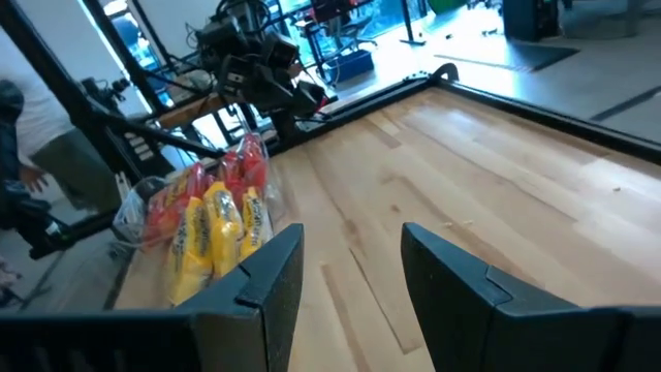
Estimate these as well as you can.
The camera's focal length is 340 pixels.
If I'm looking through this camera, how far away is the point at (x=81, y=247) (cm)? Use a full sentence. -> The camera is separated from the point at (x=81, y=247) by 67.9 centimeters.
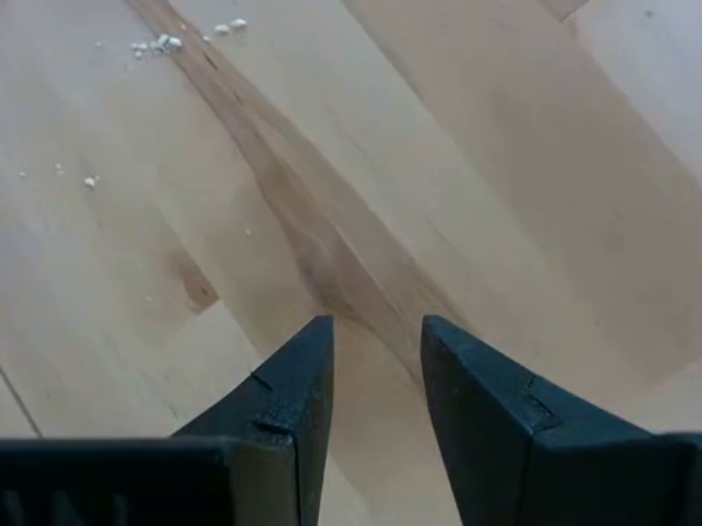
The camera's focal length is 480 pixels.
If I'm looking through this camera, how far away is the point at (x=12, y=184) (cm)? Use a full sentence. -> The camera is separated from the point at (x=12, y=184) by 17.1 centimeters.
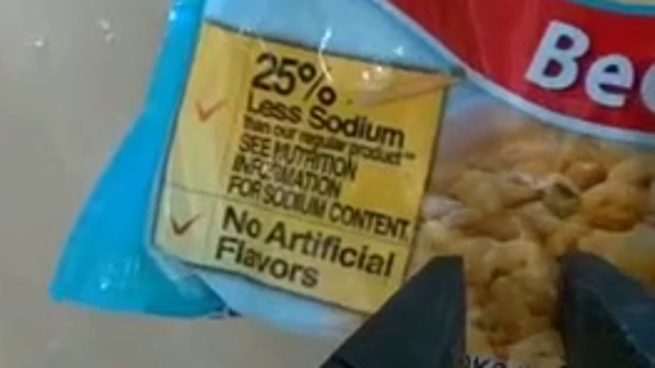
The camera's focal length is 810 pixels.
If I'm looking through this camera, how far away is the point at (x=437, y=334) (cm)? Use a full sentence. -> The camera is separated from the point at (x=437, y=334) by 8.0 centimeters.
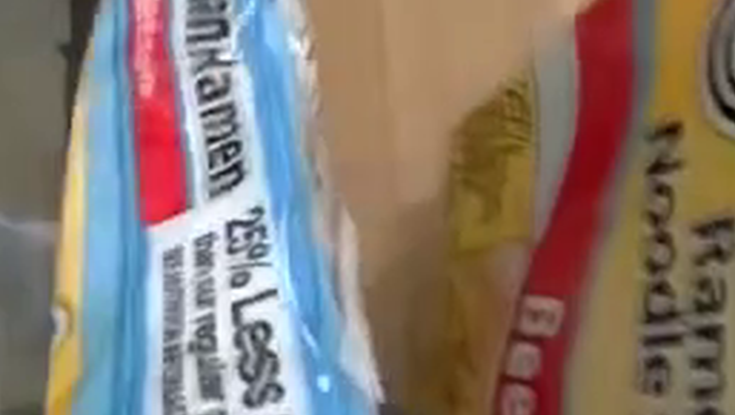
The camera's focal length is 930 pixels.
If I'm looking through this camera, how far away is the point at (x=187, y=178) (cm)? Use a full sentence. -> The camera is separated from the point at (x=187, y=178) by 8.4 centimeters.
